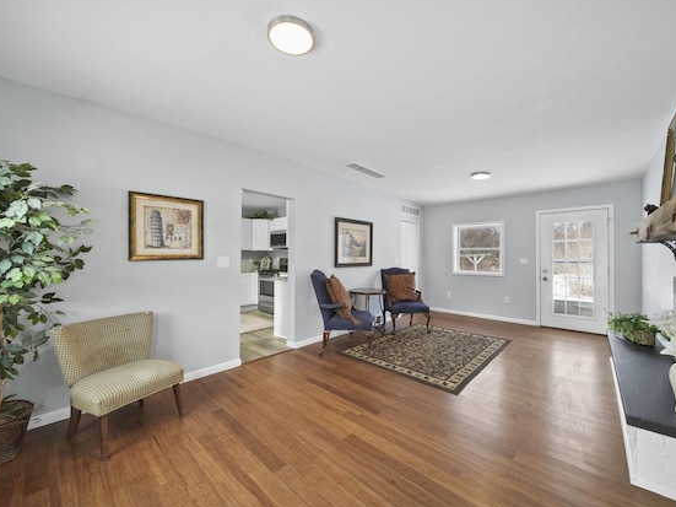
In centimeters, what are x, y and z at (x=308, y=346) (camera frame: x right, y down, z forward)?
(-38, 127, 396)

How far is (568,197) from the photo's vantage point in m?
4.64

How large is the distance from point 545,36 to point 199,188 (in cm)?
298

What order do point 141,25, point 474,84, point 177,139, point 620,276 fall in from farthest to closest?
1. point 620,276
2. point 177,139
3. point 474,84
4. point 141,25

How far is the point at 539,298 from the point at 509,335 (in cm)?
116

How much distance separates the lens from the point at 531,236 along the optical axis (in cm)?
501

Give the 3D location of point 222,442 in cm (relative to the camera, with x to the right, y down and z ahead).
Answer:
(-77, 128, 201)

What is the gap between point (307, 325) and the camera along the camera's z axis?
13.3ft

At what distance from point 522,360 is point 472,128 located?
2724mm

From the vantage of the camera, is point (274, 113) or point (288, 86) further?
point (274, 113)

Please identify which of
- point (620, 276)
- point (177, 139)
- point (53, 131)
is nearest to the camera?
point (53, 131)

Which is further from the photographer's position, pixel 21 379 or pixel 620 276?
pixel 620 276

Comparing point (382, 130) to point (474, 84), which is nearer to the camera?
point (474, 84)

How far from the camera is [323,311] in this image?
12.2 ft

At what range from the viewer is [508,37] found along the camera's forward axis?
152 centimetres

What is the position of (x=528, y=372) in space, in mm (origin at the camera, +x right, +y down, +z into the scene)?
(2060, 1281, 2961)

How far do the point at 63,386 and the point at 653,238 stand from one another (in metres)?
4.68

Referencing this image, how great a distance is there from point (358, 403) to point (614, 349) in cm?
232

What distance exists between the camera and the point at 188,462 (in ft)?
6.01

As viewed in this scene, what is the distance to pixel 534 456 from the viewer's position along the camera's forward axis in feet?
5.71

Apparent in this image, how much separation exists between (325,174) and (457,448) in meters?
3.54

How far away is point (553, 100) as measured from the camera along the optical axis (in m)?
2.10

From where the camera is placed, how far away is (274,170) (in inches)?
142
